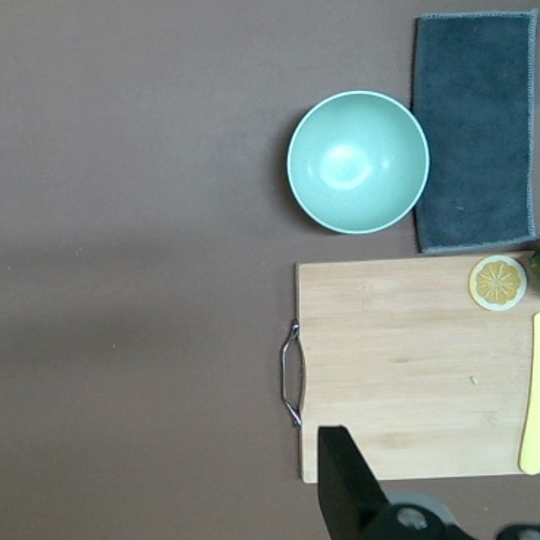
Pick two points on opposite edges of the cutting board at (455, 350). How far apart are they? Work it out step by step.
Actual size ≈ 23.5 cm
Edge pixels: (453, 257), (460, 476)
Apparent size = √((460 - 453)² + (476 - 257)²) = 219 px
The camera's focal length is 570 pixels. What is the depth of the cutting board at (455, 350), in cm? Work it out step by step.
Distance = focal length × actual size / apparent size = 570 × 23.5 / 219 = 61.2 cm
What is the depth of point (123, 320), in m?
0.596
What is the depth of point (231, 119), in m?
0.578
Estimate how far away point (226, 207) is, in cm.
58.6
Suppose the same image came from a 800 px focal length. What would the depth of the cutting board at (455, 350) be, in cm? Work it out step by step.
Distance = focal length × actual size / apparent size = 800 × 23.5 / 219 = 85.8 cm
